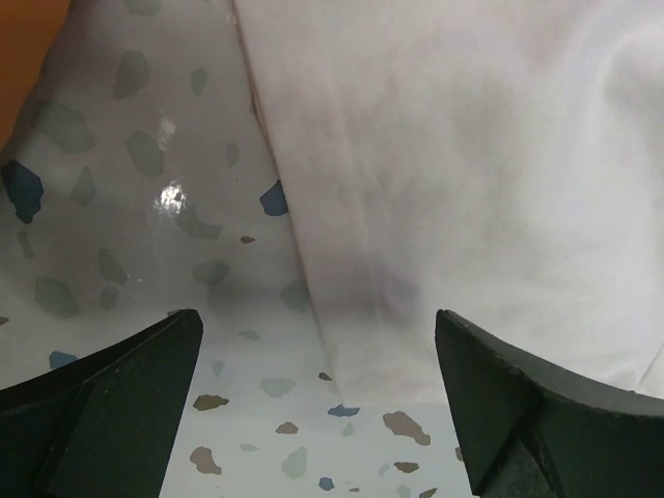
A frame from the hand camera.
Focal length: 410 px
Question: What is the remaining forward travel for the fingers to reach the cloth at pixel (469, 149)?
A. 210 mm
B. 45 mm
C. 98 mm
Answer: B.

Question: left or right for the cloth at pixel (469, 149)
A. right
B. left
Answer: A.

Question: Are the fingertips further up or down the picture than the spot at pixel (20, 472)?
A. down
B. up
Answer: B.

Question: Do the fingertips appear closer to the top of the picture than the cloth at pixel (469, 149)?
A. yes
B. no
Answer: B.

